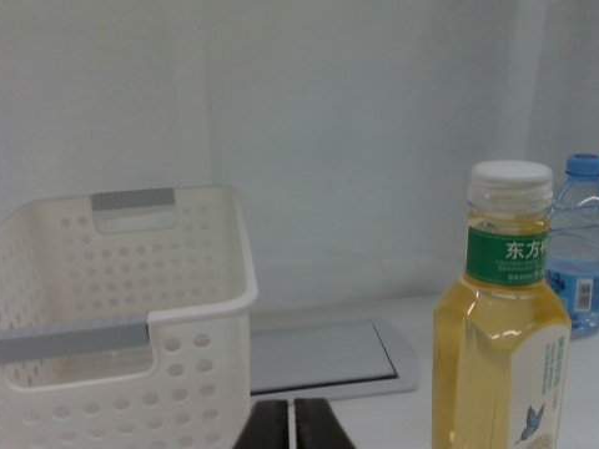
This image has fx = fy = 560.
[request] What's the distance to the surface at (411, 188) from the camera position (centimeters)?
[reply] 55.1 cm.
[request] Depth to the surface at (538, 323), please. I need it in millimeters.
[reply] 249 mm.
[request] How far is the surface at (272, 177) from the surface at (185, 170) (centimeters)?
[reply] 7.9 cm.
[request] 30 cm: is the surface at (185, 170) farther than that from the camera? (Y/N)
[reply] Y.
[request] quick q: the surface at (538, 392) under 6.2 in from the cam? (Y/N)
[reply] N.
